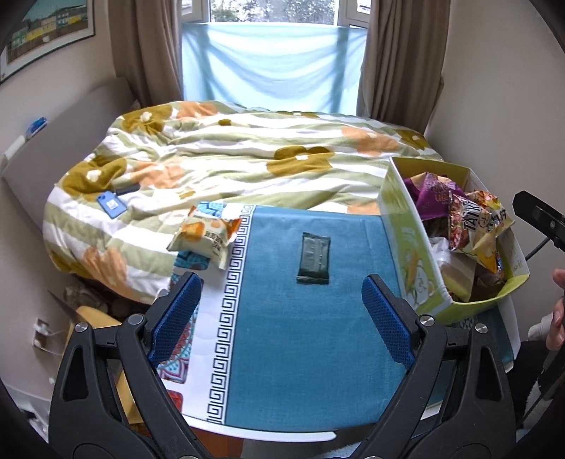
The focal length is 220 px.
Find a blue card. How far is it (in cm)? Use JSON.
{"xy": [112, 204], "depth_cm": 63.7}
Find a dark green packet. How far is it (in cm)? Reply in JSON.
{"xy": [314, 257], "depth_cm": 36.2}
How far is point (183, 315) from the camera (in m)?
0.088
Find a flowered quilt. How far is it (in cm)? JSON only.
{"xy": [247, 155], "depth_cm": 86.9}
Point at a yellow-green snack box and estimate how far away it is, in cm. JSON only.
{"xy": [410, 244], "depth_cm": 28.8}
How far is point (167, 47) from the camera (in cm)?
85.5
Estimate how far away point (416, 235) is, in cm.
26.8
